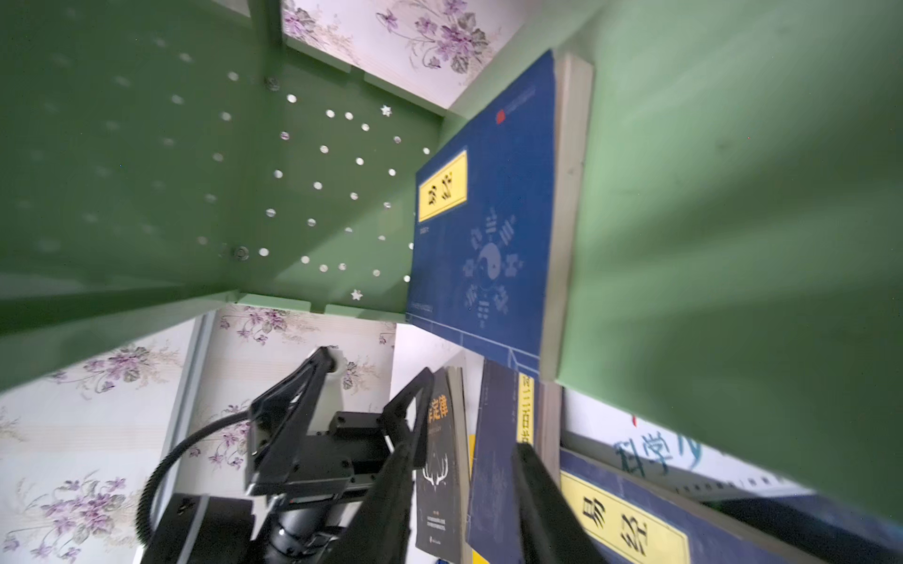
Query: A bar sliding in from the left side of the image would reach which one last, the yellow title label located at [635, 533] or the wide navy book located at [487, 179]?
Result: The yellow title label
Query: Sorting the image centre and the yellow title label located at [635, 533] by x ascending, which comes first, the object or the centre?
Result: The centre
